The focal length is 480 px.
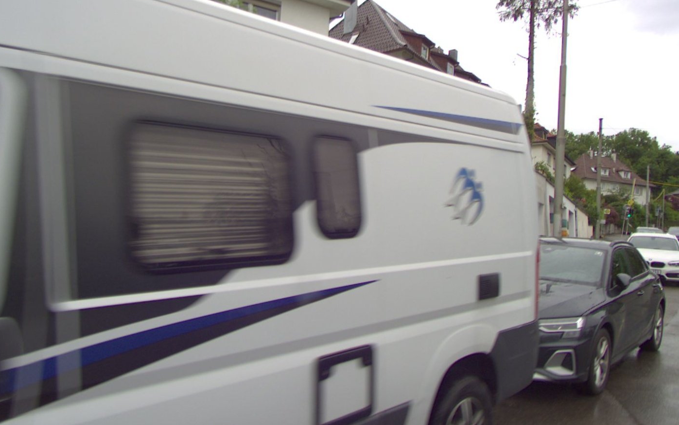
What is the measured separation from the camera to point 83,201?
1485 mm

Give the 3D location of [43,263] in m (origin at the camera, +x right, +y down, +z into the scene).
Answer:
(-0.87, 0.14, 1.37)

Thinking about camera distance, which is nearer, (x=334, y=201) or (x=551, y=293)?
(x=334, y=201)

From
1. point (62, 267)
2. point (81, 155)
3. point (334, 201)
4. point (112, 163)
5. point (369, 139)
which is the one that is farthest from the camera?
point (369, 139)

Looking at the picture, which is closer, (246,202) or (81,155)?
(81,155)

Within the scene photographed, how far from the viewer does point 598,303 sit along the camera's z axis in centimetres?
478

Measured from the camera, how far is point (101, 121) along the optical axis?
153cm

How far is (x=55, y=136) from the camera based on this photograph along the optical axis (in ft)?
4.70

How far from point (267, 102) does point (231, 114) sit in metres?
0.15

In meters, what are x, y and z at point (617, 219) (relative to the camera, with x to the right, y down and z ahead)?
(29.29, 0.78, 52.55)

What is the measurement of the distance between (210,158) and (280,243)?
0.44 metres

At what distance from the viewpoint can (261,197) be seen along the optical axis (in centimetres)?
200

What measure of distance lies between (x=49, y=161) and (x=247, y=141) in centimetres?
71

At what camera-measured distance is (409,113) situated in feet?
8.66

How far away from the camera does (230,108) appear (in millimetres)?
1814

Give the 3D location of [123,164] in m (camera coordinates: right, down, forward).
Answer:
(-0.71, -0.15, 1.55)

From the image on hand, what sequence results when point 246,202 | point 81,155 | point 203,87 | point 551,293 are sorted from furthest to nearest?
point 551,293
point 246,202
point 203,87
point 81,155

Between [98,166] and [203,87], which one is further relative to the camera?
[203,87]

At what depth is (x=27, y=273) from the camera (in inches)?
52.4

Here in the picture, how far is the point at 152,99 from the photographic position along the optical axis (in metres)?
1.67

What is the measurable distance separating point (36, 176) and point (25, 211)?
10 centimetres

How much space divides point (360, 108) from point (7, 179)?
1.49m

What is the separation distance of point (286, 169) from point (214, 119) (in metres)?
0.40
